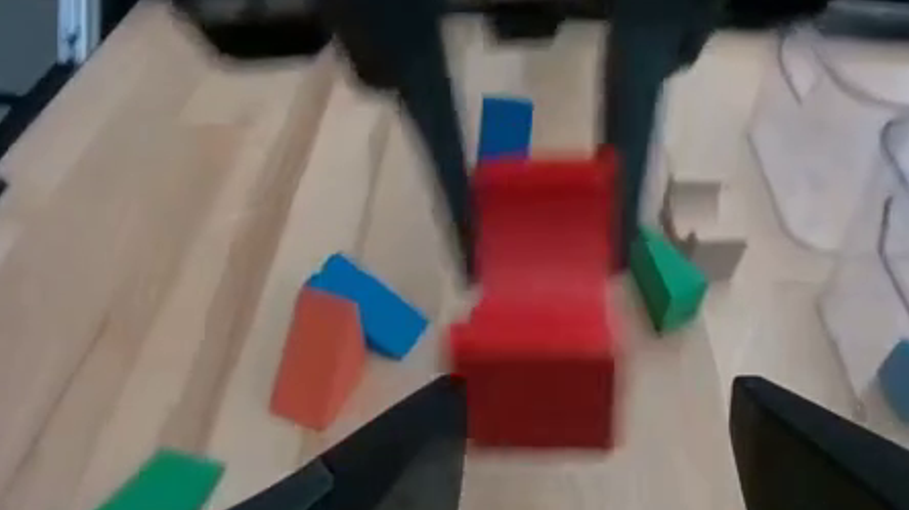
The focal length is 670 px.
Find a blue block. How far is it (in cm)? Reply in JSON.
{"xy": [394, 322], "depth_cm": 32.9}
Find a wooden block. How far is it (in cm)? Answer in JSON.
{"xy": [320, 371], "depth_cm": 29.5}
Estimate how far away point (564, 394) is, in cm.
11.4
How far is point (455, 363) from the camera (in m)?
0.11
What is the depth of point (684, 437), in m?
0.31
